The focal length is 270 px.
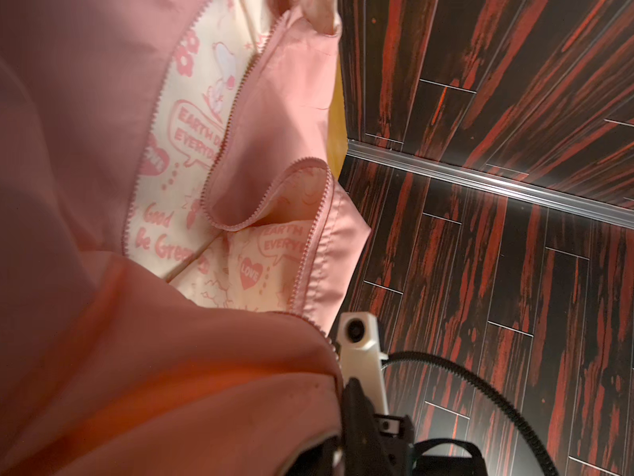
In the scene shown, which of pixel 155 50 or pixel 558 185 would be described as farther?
pixel 558 185

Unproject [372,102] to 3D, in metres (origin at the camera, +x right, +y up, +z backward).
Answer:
(0.135, 0.298, -0.630)

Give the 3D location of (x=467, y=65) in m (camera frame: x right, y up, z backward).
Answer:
(0.264, 0.281, -0.453)

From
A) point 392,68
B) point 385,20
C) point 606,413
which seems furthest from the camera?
point 606,413

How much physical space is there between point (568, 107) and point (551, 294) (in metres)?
0.441

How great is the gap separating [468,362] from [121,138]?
0.777 meters

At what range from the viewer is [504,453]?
23.27 inches

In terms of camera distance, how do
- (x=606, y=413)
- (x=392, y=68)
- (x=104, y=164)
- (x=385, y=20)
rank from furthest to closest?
(x=606, y=413)
(x=392, y=68)
(x=385, y=20)
(x=104, y=164)

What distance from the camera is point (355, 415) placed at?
0.244 feet

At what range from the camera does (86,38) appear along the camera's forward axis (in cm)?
13.0

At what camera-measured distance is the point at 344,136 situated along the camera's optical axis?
0.702 meters

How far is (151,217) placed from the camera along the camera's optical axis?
0.197m

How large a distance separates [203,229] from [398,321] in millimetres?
591

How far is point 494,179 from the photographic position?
0.718 m

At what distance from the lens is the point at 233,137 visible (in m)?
0.246

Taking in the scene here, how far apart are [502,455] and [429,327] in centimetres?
30.8

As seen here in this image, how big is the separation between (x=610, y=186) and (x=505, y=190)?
213 mm

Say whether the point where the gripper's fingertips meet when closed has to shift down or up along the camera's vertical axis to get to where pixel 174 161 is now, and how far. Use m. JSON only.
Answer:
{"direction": "up", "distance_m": 0.104}

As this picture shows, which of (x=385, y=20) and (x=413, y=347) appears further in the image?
(x=413, y=347)

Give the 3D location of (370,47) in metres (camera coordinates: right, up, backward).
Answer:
(0.102, 0.333, -0.500)

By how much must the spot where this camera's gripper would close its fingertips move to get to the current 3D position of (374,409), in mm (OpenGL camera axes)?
(43, -83, -128)

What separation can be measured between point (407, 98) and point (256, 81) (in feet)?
1.478

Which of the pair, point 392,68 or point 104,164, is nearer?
point 104,164

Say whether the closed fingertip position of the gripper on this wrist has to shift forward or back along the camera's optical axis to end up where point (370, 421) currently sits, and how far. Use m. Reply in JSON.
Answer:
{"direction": "back", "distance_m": 0.020}

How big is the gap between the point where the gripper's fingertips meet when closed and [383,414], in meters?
0.158

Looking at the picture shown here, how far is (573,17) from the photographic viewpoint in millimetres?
335

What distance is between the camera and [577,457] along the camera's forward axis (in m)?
0.567
